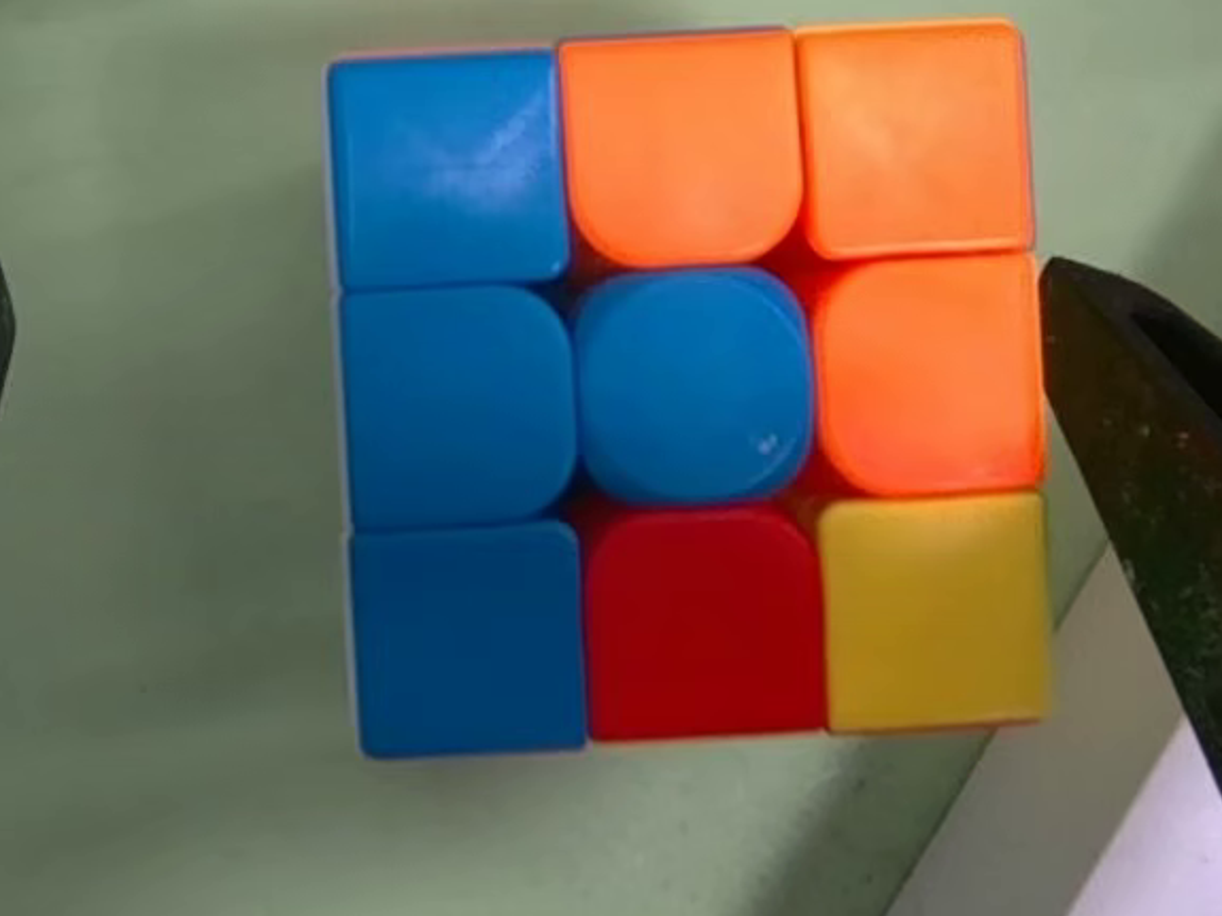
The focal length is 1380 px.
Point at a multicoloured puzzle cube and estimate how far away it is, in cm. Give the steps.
Location: (689, 381)
Edges: (670, 34), (708, 734)
Size in the image = √((708 − 670)² + (734 − 34)²) = 701 px
True size ≈ 5.5 cm
Distance = focal length × true size ÷ size in the image = 1380 × 5.5 ÷ 701 = 10.8 cm
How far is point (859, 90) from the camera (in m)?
0.11
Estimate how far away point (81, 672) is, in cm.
16.5
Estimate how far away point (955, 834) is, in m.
0.16
